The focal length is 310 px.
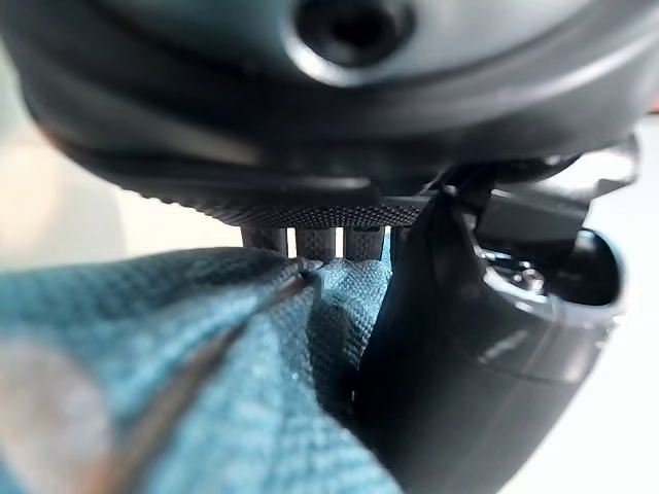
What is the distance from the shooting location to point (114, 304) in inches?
2.43

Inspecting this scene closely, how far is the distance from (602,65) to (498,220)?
0.029 m

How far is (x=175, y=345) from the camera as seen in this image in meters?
0.059

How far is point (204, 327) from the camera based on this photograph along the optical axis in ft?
0.209

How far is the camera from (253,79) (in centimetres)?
4.8

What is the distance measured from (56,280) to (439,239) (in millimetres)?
80

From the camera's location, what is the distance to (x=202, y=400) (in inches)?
2.11

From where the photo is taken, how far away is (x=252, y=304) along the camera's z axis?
0.074 metres

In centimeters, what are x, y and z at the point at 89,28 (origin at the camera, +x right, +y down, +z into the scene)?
(-3.6, -3.3, 4.4)

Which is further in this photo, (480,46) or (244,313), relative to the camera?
(244,313)

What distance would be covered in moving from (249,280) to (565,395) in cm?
7.4

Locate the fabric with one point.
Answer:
(185,360)

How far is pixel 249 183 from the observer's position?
0.208 feet

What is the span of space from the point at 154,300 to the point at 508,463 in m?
0.086

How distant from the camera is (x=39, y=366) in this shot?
0.052 metres

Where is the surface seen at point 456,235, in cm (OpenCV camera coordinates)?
(2.4, -0.5, 6.6)

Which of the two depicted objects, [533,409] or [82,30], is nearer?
[82,30]
